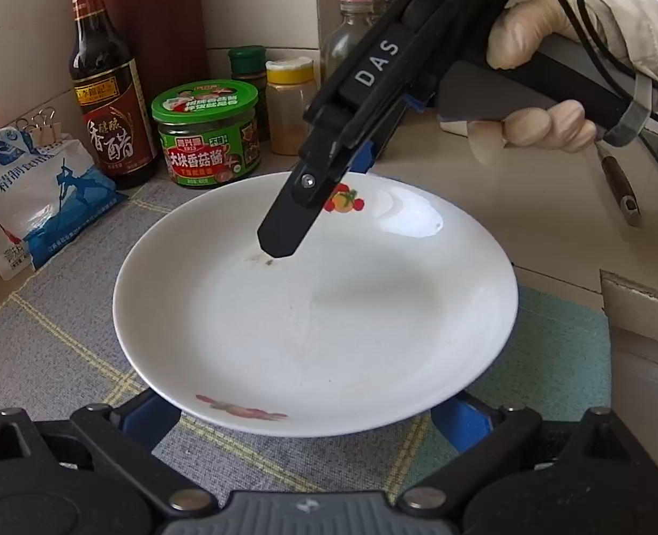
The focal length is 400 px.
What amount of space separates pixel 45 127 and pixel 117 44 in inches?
4.15

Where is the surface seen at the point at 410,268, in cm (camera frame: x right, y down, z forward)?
(4.0, 0.0, 19.6)

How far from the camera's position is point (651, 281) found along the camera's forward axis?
266 mm

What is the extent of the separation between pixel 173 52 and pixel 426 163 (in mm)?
297

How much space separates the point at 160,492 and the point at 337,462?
5.23 inches

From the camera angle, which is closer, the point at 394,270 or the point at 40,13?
the point at 394,270

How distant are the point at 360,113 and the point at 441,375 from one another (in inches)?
3.72

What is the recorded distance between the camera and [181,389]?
12.0 centimetres

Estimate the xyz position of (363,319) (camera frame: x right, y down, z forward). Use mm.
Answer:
(15, 23, 175)

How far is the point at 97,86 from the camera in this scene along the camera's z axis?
0.977ft

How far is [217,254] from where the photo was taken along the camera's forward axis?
7.91 inches

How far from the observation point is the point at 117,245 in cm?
30.2

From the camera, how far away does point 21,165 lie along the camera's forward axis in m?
0.276

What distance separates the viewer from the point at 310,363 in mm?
157

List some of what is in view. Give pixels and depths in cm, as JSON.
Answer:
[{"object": "dark vinegar bottle", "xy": [109, 83], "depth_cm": 30.2}]

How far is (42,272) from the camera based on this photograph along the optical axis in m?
0.278

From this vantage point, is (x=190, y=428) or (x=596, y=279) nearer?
(x=190, y=428)

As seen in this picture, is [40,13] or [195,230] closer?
[195,230]
